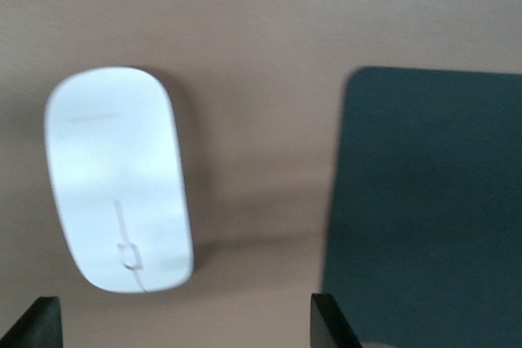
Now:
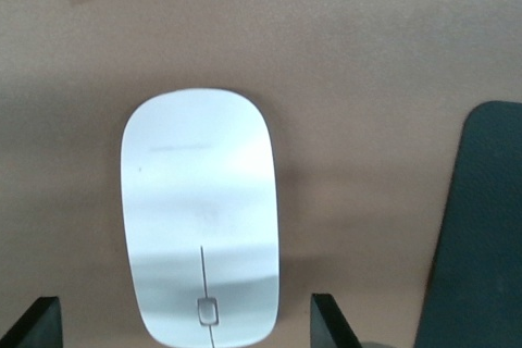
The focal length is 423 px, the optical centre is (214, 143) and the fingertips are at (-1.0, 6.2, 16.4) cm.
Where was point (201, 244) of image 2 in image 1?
[117, 198]
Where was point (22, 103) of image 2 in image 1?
out of view
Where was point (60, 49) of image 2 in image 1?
out of view
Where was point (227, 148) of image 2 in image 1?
[132, 115]
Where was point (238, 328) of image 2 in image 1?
[161, 272]
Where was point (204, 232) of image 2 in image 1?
[120, 188]
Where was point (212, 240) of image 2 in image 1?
[127, 195]
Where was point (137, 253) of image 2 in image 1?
[66, 212]
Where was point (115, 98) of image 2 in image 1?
[42, 80]
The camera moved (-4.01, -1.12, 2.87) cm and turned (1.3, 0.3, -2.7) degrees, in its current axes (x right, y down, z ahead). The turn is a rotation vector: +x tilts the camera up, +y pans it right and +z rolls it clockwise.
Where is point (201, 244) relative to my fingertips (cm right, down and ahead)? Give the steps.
Match in image 1: (117, 198)
Lens distortion: small
With the camera's turn undone = (117, 198) rotated by (-1.3, -0.3, 2.7) degrees = (112, 203)
Disparity in x = 112 − 201 = -89 px
Pixels from centre = 112 − 214 = -102 px
Depth = (focal length × move right − pixels from centre × move ahead) ÷ disparity = (423 × (-4.01) − (-102) × 2.87) ÷ (-89) = (-1696.23 − (-292.74)) ÷ (-89) = -1403.49 ÷ (-89) = 15.8 cm
Right of the camera = (x − centre x) × depth ÷ focal length = (201 − 214) × 15.8 ÷ 423 = -0.5 cm
Down from the camera = (y − centre y) × depth ÷ focal length = (244 − 143) × 15.8 ÷ 423 = 3.8 cm
From the fingertips = (right, down, depth) − fingertips = (-0.5, 3.8, 15.8) − (-1.0, 6.2, 16.4) = (0.5, -2.4, -0.6) cm
Would the fingertips close on that exact spot? no
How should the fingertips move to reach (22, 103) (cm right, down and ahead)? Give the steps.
Match in image 1: out of view, so can't triangulate
Depth by eye ≈ 16.9 cm
Right of the camera = (x − centre x) × depth ÷ focal length = (22 − 214) × 16.9 ÷ 423 = -7.7 cm
Down from the camera = (y − centre y) × depth ÷ focal length = (103 − 143) × 16.9 ÷ 423 = -1.6 cm
From the fingertips = (right, down, depth) − fingertips = (-7.7, -1.6, 16.9) − (-1.0, 6.2, 16.4) = (-6.7, -7.8, 0.5) cm
Would the fingertips close on that exact spot? no
